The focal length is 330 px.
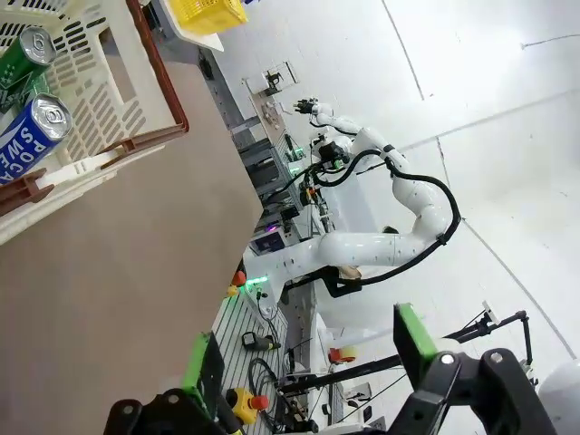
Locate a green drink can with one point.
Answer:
(27,50)

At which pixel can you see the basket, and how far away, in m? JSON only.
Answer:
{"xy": [101, 82], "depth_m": 0.335}

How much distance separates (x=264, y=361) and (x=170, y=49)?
3.024m

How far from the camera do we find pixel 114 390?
344 mm

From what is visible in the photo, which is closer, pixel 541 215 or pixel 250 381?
pixel 250 381

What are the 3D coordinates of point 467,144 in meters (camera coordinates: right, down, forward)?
(2.216, -1.173, 3.749)

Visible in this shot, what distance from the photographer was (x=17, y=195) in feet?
0.410

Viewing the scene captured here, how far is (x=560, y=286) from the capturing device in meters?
2.402

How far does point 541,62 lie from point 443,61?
1408 mm

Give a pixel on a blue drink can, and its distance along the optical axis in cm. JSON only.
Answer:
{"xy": [32, 136], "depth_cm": 21.7}

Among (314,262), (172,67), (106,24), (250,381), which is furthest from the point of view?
(314,262)

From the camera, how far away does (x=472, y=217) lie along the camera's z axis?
13.086 feet

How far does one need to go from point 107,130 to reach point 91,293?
213 millimetres

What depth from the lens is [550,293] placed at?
2433 mm

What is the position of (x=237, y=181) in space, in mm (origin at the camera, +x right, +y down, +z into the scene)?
(-183, -167, 1006)

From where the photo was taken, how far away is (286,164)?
2.442 m

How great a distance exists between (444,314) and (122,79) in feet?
10.814

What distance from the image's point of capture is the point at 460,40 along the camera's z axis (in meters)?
3.084

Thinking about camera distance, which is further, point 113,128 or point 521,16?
point 521,16

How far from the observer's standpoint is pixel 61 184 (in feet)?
0.561
